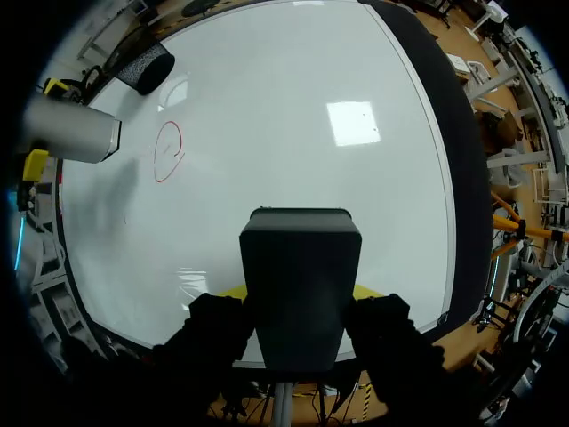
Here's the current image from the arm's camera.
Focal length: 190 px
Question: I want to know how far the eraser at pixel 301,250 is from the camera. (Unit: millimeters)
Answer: Close to 74mm.

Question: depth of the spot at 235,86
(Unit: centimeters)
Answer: It's roughly 17.6cm from the lens.

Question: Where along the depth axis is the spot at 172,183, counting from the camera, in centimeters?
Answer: I'd estimate 18.5cm.

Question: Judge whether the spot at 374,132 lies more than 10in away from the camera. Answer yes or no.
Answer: No.

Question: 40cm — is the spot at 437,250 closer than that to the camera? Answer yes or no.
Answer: Yes.

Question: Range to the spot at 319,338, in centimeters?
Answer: Somewhere near 8.9cm.

